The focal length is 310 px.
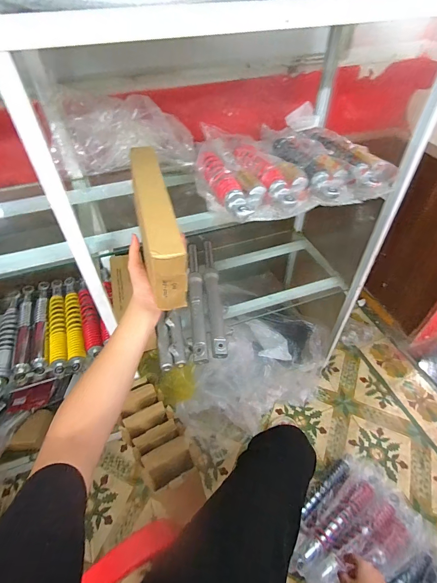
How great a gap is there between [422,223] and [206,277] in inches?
32.69

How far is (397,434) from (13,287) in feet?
4.779

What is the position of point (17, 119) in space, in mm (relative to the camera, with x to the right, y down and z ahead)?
(-259, -221, 398)

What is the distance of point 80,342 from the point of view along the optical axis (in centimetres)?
85.7

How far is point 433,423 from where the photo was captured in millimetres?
1169

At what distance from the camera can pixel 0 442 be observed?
1001mm

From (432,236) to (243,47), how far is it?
0.888m

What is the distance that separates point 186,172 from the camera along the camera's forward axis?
82.6 cm

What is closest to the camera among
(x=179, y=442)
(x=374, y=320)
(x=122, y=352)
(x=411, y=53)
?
(x=122, y=352)

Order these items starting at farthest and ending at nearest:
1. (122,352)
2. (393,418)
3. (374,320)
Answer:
(374,320), (393,418), (122,352)

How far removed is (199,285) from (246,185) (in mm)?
375

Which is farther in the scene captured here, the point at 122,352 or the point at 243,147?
the point at 243,147

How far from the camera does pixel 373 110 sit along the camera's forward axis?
1.099 m

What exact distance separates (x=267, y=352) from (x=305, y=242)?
1.465 feet

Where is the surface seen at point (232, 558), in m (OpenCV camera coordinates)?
(0.025, 0.470, 0.544)

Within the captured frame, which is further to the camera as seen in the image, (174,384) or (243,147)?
(174,384)

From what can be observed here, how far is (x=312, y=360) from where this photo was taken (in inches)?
45.00

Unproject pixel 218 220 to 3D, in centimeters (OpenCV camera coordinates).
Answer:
(-0.1, -15.5, 68.0)

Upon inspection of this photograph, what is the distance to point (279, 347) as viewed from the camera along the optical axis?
1184 millimetres

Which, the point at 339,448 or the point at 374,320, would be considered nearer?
the point at 339,448

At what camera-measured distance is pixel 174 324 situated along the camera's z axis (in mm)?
884

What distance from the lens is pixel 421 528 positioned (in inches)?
34.58

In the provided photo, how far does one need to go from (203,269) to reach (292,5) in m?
0.705
